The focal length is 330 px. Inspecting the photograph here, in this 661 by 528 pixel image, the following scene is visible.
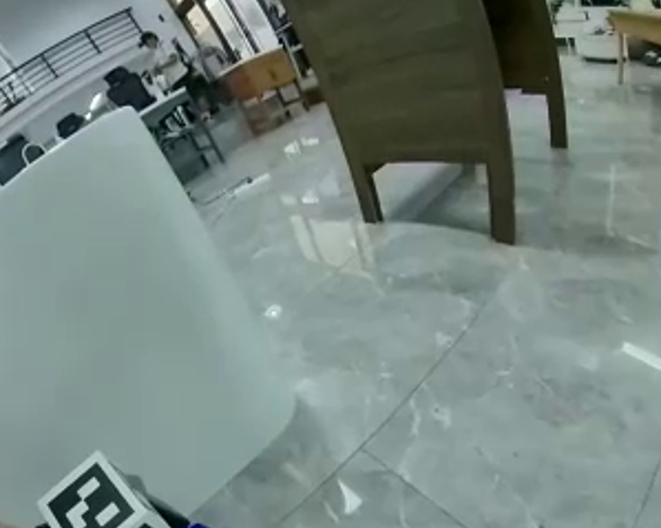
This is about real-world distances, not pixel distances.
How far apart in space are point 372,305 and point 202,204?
1.770 meters

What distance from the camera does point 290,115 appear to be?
4003 mm

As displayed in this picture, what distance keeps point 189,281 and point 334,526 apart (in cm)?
42.6

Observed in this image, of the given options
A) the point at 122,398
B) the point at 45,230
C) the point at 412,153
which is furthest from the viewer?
the point at 412,153

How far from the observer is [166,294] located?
0.404 m

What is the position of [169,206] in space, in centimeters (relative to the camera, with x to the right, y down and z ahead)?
(-19.5, -8.3, 40.6)

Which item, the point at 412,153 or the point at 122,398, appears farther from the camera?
the point at 412,153

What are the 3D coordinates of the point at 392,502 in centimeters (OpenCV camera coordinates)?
(11.8, 33.7, 43.6)

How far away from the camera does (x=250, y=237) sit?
1.448 meters

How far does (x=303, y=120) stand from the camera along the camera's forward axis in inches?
140.22

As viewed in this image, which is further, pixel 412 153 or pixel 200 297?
pixel 412 153

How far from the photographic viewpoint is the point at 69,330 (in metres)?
0.303

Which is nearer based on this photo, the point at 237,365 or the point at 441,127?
the point at 237,365

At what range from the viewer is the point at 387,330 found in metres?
0.757

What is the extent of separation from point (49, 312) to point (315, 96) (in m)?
4.345

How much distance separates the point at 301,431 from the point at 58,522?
19.40 inches

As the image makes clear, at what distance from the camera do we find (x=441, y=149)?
2.935ft

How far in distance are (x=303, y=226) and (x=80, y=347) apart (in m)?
1.075

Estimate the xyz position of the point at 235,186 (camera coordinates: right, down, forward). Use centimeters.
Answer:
(-58.6, -52.3, 222.4)

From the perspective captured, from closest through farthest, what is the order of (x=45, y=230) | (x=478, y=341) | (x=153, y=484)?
(x=45, y=230) < (x=153, y=484) < (x=478, y=341)

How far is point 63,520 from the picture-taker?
0.130 m

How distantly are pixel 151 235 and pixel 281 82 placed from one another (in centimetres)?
378.9

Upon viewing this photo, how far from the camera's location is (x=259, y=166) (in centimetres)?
248.6
